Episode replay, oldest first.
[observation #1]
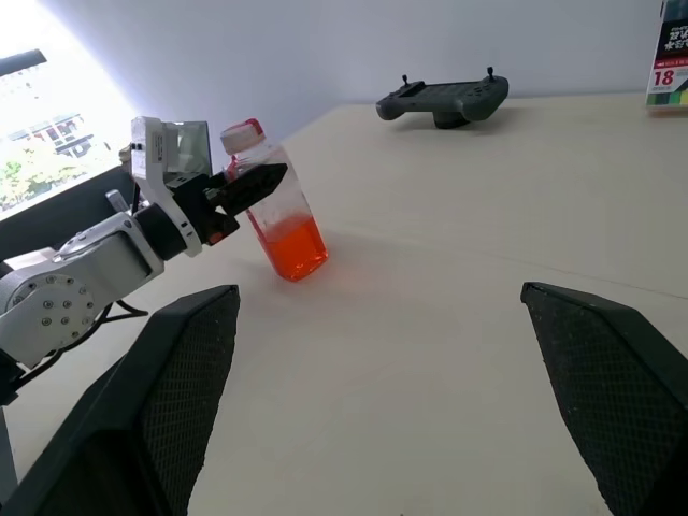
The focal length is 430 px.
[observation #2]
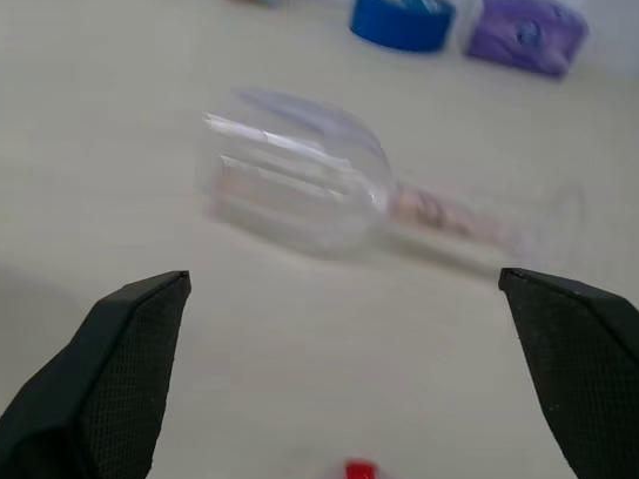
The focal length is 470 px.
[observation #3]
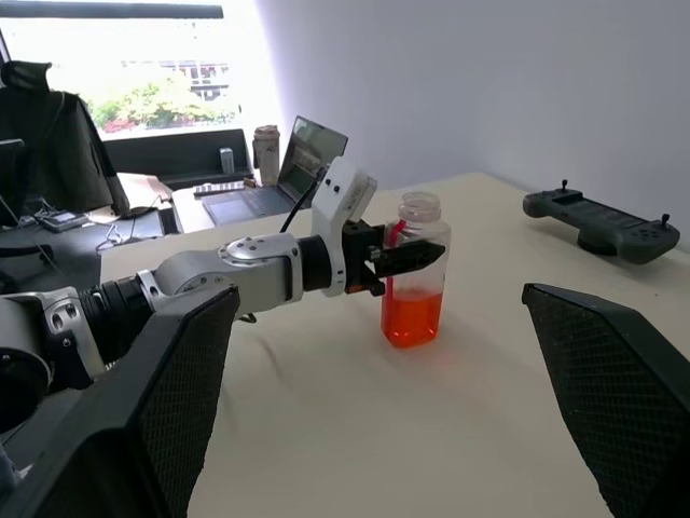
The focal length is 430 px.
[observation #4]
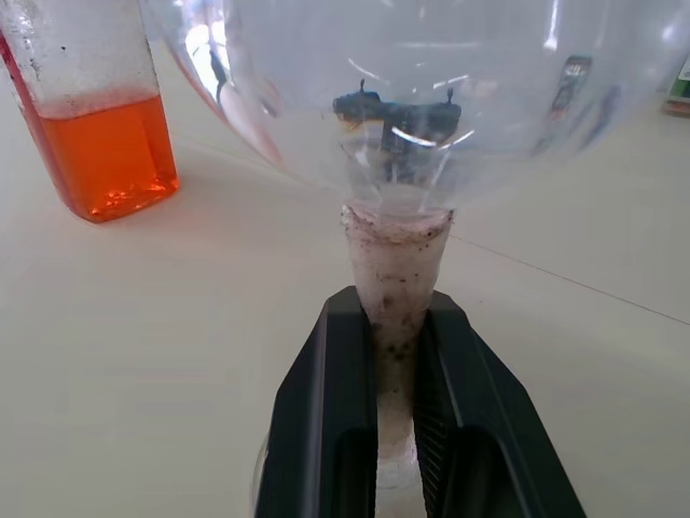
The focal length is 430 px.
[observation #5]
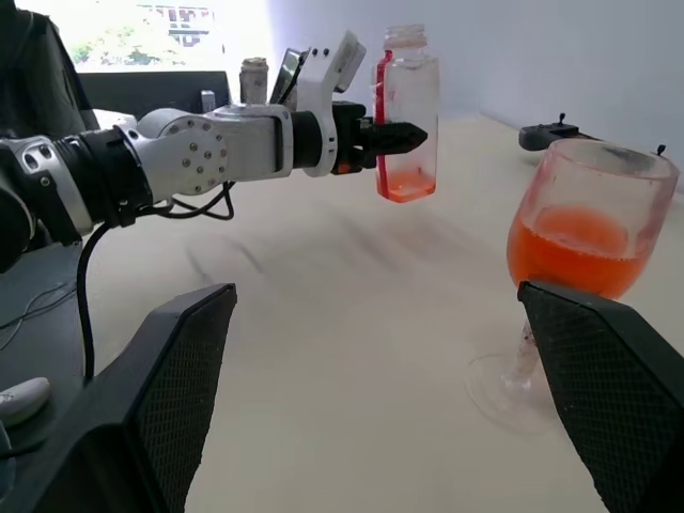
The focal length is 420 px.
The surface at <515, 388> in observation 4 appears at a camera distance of 6.5 cm.
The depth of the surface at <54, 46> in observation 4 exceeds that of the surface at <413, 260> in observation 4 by 10.1 cm.
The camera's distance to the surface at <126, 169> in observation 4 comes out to 20.4 cm.
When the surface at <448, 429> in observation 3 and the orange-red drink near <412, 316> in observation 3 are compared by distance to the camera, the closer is the surface at <448, 429> in observation 3.
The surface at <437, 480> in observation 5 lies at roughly 23.3 cm from the camera.
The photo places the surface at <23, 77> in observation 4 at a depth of 16.9 cm.
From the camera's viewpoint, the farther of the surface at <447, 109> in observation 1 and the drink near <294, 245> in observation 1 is the surface at <447, 109> in observation 1.
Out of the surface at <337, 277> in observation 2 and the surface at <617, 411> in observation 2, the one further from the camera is the surface at <337, 277> in observation 2.
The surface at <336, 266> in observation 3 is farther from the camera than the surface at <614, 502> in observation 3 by 27.0 cm.
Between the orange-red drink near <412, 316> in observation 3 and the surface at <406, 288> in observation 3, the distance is 3.4 cm.
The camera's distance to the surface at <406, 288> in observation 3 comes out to 39.8 cm.
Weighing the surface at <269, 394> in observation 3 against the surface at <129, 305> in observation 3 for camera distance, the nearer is the surface at <129, 305> in observation 3.
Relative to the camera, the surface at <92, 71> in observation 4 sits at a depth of 17.9 cm.
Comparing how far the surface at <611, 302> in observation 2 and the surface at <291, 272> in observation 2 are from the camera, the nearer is the surface at <611, 302> in observation 2.
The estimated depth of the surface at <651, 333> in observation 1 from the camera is 6.9 cm.
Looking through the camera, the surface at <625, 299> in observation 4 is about 16.5 cm away.
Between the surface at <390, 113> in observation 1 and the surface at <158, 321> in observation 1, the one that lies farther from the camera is the surface at <390, 113> in observation 1.
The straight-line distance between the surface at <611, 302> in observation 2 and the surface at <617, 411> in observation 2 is 1.8 cm.
